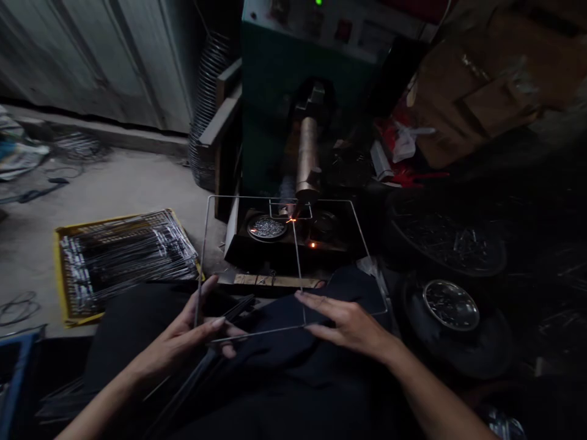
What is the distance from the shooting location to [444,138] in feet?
2.754

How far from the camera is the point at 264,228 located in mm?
873

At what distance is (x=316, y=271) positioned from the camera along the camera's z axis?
1.081 m

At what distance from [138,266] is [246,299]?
2.305 feet

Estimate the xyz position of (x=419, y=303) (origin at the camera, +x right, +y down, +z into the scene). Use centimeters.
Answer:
(44.6, 39.3, 65.1)

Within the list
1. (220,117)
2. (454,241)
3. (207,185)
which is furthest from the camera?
(207,185)

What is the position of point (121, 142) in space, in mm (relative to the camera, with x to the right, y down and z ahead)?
(-1049, -630, 1245)

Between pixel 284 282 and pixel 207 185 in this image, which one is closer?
pixel 284 282

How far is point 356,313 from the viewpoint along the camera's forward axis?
0.281 m

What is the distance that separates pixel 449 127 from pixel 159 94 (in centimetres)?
146.6

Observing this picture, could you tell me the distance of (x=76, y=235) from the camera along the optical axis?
79.4cm

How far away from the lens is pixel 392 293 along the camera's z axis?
0.654 meters

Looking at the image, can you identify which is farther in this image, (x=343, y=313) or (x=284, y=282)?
(x=284, y=282)

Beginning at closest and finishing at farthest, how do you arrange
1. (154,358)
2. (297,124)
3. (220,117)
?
(154,358) → (220,117) → (297,124)

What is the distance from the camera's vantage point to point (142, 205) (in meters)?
1.202

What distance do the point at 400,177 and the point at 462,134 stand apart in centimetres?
38.9

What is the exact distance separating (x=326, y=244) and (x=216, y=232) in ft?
2.014

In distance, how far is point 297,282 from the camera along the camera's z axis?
2.931 feet

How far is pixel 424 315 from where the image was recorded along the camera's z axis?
0.626 meters

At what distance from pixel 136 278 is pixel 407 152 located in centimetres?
108.9

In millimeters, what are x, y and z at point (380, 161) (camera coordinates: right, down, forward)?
(205, -179, 433)

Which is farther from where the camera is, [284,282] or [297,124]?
[284,282]

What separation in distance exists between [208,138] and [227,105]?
0.512 feet
